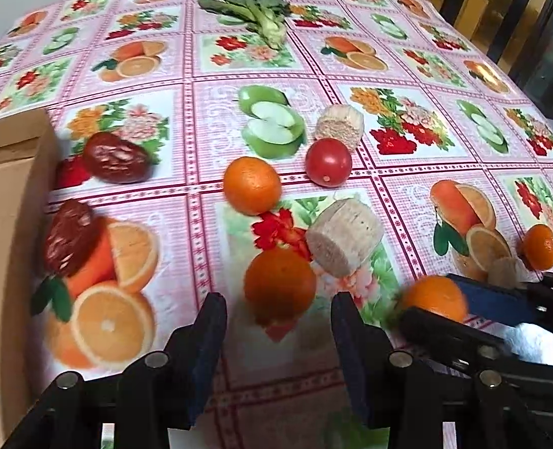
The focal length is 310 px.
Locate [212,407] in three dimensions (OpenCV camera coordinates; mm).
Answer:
(-29, 83, 121)

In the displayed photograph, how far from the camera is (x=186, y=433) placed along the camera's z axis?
11.2 centimetres

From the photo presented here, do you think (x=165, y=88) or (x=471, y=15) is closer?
(x=165, y=88)

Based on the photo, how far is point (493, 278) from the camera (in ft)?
0.535

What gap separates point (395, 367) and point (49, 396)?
94 millimetres

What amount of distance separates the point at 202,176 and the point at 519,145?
0.350 meters

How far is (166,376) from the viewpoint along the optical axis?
2.88 inches

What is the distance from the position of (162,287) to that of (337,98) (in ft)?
0.695

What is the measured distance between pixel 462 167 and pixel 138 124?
268 mm

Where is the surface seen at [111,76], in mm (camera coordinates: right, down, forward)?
(-160, -142, 245)

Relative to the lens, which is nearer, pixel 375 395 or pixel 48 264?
pixel 375 395

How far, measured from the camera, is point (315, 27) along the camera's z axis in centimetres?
35.4

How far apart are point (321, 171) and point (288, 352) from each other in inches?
4.09

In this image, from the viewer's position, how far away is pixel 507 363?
8.0 cm

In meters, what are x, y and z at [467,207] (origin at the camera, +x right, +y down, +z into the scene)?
(0.147, -0.013, 0.207)

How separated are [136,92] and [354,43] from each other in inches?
10.50

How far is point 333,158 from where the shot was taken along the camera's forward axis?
18.1 cm

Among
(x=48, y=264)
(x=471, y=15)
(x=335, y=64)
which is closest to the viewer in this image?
(x=48, y=264)

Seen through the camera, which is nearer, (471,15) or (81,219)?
(81,219)

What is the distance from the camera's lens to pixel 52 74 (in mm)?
248

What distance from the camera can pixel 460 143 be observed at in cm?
25.0

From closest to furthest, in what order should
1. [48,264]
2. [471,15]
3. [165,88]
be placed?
1. [48,264]
2. [165,88]
3. [471,15]

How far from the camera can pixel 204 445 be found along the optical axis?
4.34 inches
